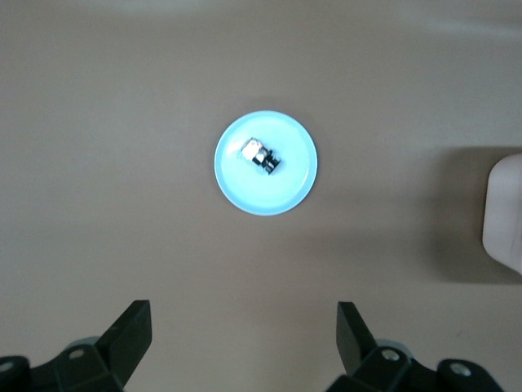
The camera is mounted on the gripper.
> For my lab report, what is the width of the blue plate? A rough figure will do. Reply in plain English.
Edge to edge, the blue plate spans 0.19 meters.
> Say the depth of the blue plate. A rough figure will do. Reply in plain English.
The photo places the blue plate at a depth of 0.58 meters.
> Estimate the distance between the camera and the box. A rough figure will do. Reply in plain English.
The box lies at roughly 0.51 meters from the camera.
